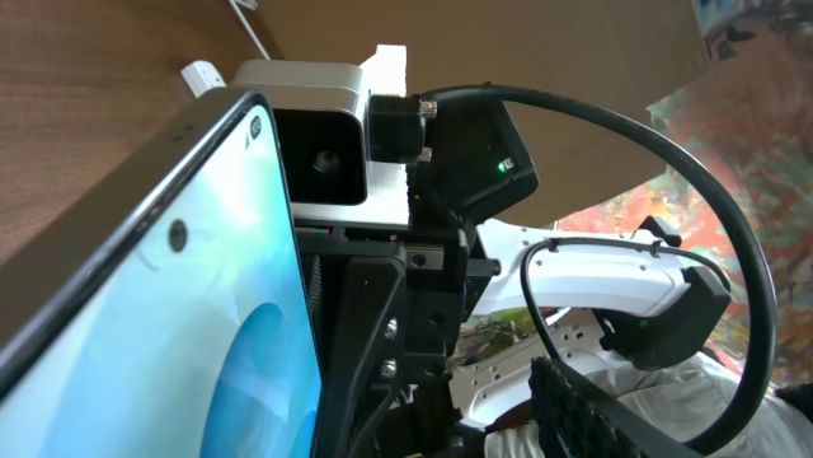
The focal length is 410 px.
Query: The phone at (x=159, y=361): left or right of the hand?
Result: left
